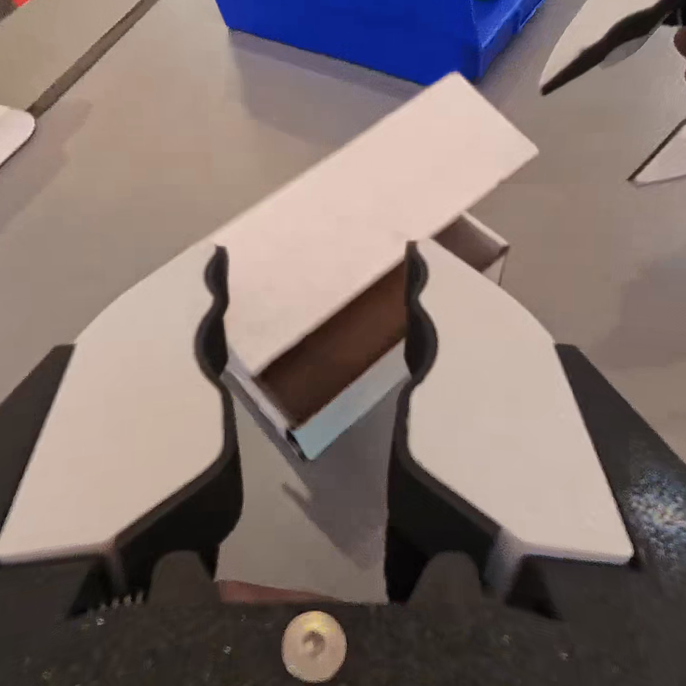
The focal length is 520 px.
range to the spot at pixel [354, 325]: 24 centimetres
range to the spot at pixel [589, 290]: 32 centimetres
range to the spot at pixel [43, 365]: 9 centimetres
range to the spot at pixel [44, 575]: 6 centimetres
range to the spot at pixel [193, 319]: 10 centimetres
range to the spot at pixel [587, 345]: 31 centimetres
